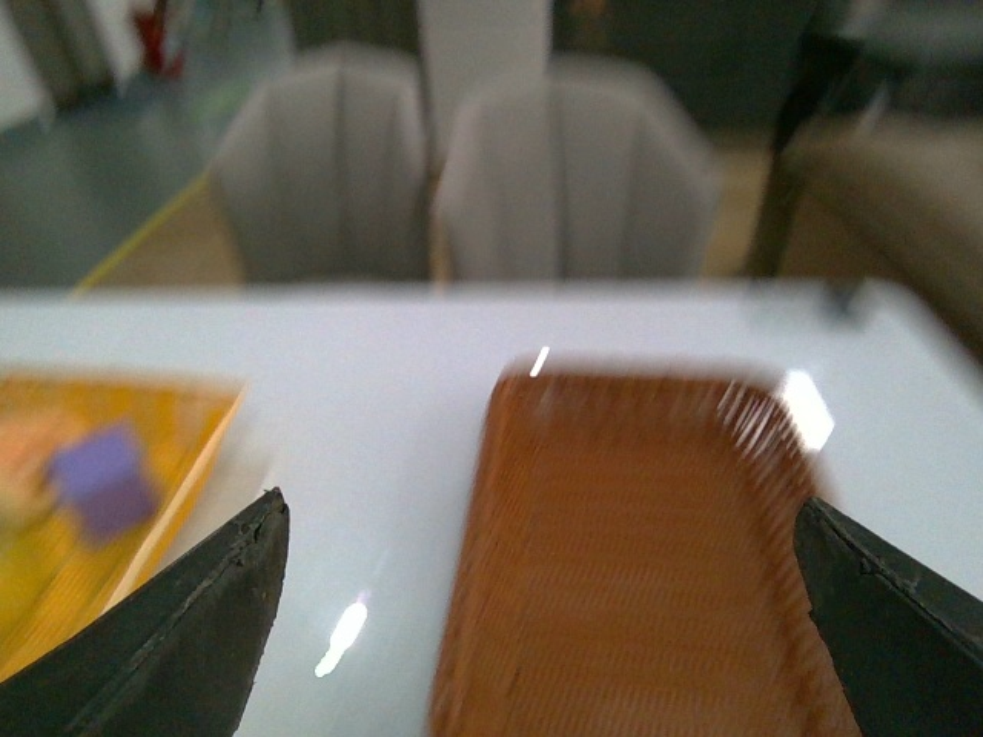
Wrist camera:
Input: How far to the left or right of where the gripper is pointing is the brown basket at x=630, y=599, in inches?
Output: right: 3.2 in
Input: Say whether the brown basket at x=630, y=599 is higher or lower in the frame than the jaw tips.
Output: lower
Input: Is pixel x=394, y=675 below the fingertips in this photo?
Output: yes
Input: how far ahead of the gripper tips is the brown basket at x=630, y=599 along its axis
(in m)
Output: 0.197 m
